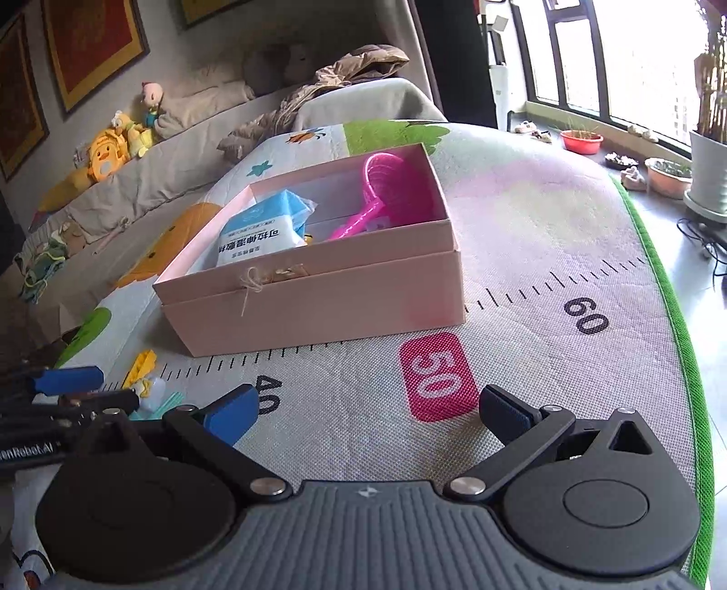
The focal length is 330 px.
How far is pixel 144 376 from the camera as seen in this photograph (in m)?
0.23

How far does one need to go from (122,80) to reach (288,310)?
1.88 meters

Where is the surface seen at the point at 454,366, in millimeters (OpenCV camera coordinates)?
(47, 33, 177)

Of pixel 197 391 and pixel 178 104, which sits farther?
pixel 178 104

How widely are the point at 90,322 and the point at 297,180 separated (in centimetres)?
34.1

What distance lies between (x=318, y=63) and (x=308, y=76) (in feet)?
0.26

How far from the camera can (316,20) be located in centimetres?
103.3

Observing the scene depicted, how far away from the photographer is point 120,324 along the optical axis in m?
0.32

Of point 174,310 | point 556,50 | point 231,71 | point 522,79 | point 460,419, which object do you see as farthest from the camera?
point 522,79

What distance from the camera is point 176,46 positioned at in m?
1.05

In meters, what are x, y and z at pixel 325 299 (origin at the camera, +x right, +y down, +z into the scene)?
(-0.023, -0.004, 0.190)

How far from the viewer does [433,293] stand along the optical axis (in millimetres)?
183

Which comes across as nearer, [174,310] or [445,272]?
[445,272]

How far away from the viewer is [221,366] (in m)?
0.22

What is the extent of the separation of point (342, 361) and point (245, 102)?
132.8cm

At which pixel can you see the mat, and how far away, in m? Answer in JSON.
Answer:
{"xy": [545, 254], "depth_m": 0.232}

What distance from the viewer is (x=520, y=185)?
1.035 feet

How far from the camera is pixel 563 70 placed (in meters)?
2.16
